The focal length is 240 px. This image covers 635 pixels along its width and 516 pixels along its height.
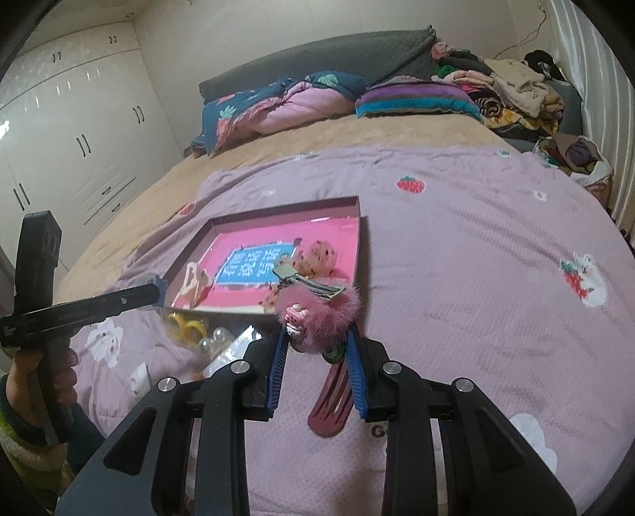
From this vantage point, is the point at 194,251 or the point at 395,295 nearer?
the point at 395,295

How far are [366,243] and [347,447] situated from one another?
26.2cm

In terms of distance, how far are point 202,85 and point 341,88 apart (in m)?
1.657

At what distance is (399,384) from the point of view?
0.222ft

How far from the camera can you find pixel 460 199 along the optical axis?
14.08 inches

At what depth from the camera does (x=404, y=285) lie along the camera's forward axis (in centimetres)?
26.9

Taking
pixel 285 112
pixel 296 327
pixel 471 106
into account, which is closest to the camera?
pixel 296 327

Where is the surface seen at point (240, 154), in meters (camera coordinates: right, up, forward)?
(-0.361, 0.509, 1.056)

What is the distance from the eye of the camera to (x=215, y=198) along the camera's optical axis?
623mm

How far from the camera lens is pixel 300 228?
1.355 ft

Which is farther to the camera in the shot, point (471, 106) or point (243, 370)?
point (471, 106)

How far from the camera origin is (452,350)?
0.635 ft

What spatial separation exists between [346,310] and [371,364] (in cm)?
2.9

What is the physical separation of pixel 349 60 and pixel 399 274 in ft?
6.462

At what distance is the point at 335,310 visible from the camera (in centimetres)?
10.3

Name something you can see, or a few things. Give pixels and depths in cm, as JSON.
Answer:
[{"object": "soft fluffy clip", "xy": [317, 313], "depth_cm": 10.1}]

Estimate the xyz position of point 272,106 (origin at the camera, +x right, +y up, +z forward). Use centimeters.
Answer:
(-23.5, 84.5, 112.4)

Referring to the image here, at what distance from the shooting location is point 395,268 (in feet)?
0.959
